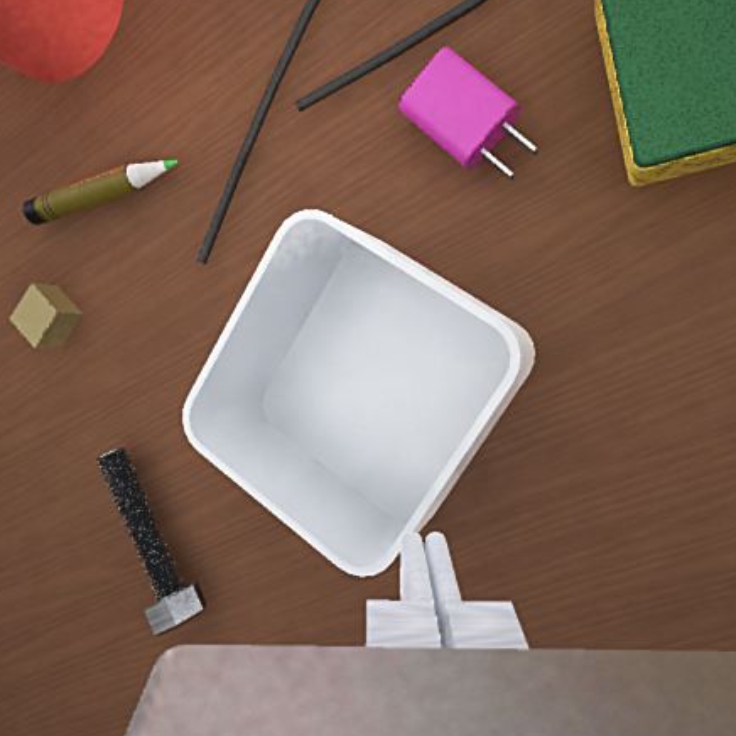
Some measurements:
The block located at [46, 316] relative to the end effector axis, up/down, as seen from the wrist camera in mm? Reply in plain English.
I'd say 46 millimeters up.
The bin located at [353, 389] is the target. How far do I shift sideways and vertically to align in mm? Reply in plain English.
That's 21 millimeters to the left and 22 millimeters up.
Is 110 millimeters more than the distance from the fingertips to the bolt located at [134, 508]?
Nope.
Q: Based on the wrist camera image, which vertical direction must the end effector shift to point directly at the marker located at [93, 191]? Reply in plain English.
Looks like up.
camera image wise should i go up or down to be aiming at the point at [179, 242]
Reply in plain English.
Head up to aim at the point at [179, 242].
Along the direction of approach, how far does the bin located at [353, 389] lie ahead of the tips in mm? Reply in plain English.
101 millimeters along the approach axis.
